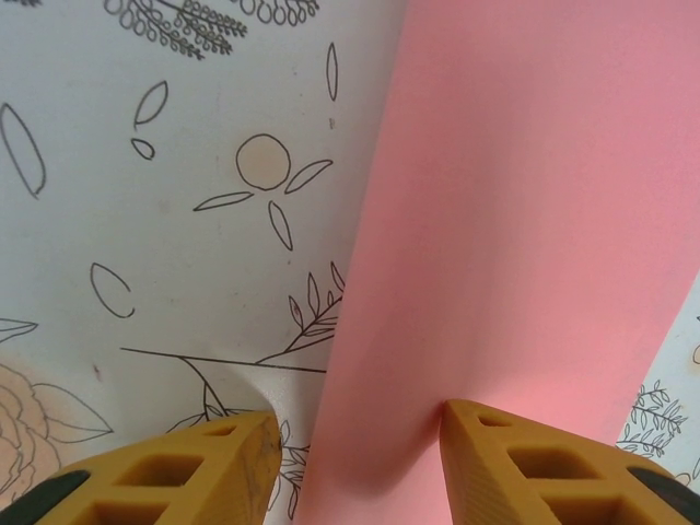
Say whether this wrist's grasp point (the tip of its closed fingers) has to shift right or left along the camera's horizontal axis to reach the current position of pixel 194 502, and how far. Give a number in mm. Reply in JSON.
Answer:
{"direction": "left", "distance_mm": 22}

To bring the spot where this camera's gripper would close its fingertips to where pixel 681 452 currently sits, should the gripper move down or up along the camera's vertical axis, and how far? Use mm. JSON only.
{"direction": "down", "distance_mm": 25}

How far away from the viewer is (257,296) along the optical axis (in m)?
0.080

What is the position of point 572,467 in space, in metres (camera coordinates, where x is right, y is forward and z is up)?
(0.036, 0.068, -0.033)

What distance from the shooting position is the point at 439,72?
75mm

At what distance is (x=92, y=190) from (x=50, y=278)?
1.7cm

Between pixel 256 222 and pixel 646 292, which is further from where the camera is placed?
pixel 646 292

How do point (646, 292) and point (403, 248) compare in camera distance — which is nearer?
point (403, 248)

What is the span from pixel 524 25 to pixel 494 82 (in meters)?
0.011

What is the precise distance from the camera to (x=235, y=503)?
72mm

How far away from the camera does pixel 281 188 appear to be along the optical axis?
0.245 feet

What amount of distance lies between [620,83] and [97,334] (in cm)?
10.9

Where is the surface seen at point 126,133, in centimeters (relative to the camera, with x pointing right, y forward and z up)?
(-3.4, 6.6, 2.0)

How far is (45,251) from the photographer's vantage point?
0.224ft

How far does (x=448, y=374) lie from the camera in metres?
0.096

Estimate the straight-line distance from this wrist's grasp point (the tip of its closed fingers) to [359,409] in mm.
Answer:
3

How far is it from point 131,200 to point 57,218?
0.037 ft

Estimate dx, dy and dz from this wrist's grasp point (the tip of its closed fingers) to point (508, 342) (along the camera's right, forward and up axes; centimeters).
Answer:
(3.5, 0.5, 1.6)

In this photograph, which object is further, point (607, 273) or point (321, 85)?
point (607, 273)

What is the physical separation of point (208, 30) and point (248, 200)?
0.026 m

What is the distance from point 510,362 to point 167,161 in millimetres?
84

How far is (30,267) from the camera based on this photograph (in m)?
0.069

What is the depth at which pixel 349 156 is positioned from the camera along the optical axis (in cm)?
7.6

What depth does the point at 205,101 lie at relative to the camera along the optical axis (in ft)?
0.219

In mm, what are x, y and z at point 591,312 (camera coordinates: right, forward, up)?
(59, 103, -12)
